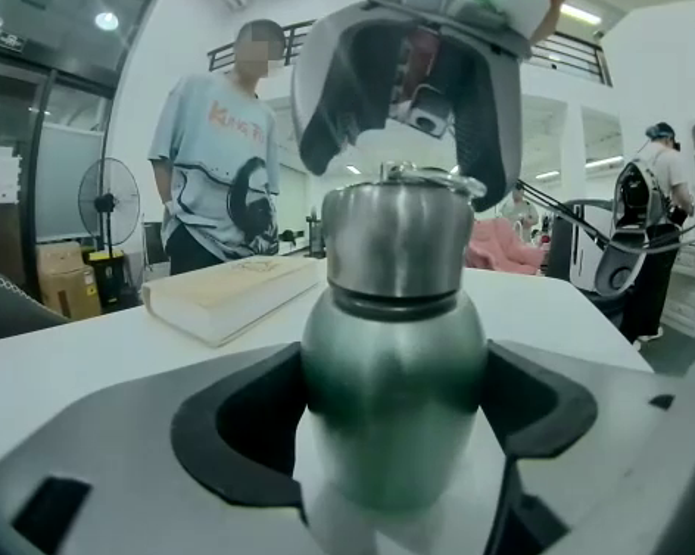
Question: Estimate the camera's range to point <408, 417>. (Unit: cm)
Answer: about 7.1cm

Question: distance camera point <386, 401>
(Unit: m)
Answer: about 0.071m

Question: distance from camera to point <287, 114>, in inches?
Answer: about 97.3in

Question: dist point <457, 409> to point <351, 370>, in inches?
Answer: about 1.8in

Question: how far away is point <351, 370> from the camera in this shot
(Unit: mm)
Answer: about 75mm

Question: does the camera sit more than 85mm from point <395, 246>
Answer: no

